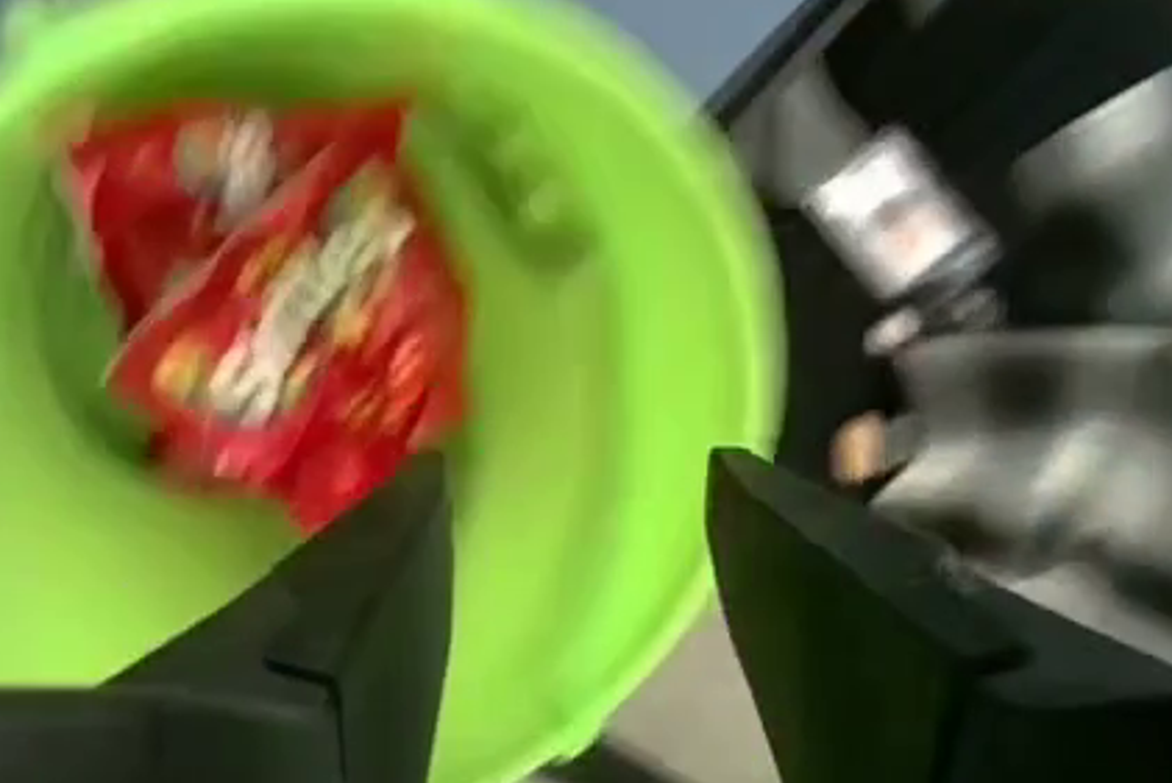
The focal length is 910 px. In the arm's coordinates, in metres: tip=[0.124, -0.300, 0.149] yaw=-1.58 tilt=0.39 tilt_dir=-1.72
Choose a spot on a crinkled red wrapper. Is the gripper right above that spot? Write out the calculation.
Crinkled red wrapper: at (246, 299)
Spot straight below the gripper: (384, 284)
Error right in the picture ≈ -0.027 m
Error up in the picture ≈ 0.001 m
Picture right, in the arm's axes = (cos(yaw), sin(yaw)) = (cos(-1.58), sin(-1.58)) = (-0.009, -1.000)
Picture up, in the arm's axes = (-sin(yaw), cos(yaw)) = (1.000, -0.009)
Move = error right × picture right + error up × picture up = -0.027 × (-0.009, -1.000) + 0.001 × (1.000, -0.009) = (0.001, 0.027) m
New position = tip + move = (0.124, -0.300) + (0.001, 0.027) = (0.125, -0.273) m
Length of the move = √(0.001² + 0.027²) = 0.027 m
Lined up (within 0.02 m)? 0.027 ≥ 0.02, so no
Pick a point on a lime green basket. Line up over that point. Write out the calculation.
Lime green basket: at (12, 555)
Spot straight below the gripper: (384, 284)
Error right in the picture ≈ -0.072 m
Error up in the picture ≈ -0.031 m
Picture right, in the arm's axes = (cos(yaw), sin(yaw)) = (cos(-1.58), sin(-1.58)) = (-0.009, -1.000)
Picture up, in the arm's axes = (-sin(yaw), cos(yaw)) = (1.000, -0.009)
Move = error right × picture right + error up × picture up = -0.072 × (-0.009, -1.000) + (-0.031) × (1.000, -0.009) = (-0.030, 0.072) m
New position = tip + move = (0.124, -0.300) + (-0.030, 0.072) = (0.094, -0.228) m
Length of the move = √((-0.030)² + 0.072²) = 0.078 m
Already lined up (within 0.02 m)? 0.078 ≥ 0.02, so no
